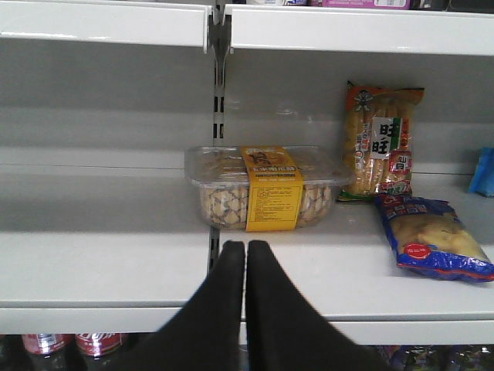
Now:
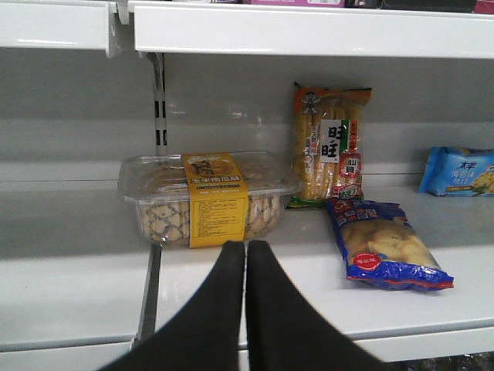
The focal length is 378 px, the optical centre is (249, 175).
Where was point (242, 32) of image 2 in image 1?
[321, 32]
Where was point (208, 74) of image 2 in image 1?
[265, 72]
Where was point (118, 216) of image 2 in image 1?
[179, 201]
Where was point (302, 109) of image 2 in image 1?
[355, 106]
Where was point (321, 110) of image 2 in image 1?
[373, 108]
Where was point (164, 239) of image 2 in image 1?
[223, 221]
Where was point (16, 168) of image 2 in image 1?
[89, 154]
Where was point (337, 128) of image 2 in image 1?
[389, 126]
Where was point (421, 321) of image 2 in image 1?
[470, 308]
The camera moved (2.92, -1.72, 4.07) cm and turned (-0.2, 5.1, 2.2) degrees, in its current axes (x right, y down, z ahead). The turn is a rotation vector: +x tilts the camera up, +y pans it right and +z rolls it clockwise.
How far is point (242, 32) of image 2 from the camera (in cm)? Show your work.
In image 1: (321, 32)
Lens distortion: small
With the camera's turn undone = (321, 32) rotated by (0.2, -5.1, -2.2) degrees = (281, 30)
Parallax in x = 281 - 242 = 39 px
Pixels from centre = 281 - 249 = 32 px
Depth = (focal length × move right - pixels from centre × move ahead) / parallax = (378 × 2.92 - 32 × 4.07) / 39 = (1103.76 - 130.24) / 39 = 973.52 / 39 = 25.0 cm
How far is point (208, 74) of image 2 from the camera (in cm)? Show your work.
In image 1: (265, 72)
Lens distortion: small
With the camera's turn undone = (265, 72) rotated by (0.2, -5.1, -2.2) degrees = (227, 71)
Parallax in x = 227 - 208 = 19 px
Pixels from centre = 227 - 249 = -22 px
Depth = (focal length × move right - pixels from centre × move ahead) / parallax = (378 × 2.92 - (-22) × 4.07) / 19 = (1103.76 - (-89.54)) / 19 = 1193.3 / 19 = 62.8 cm
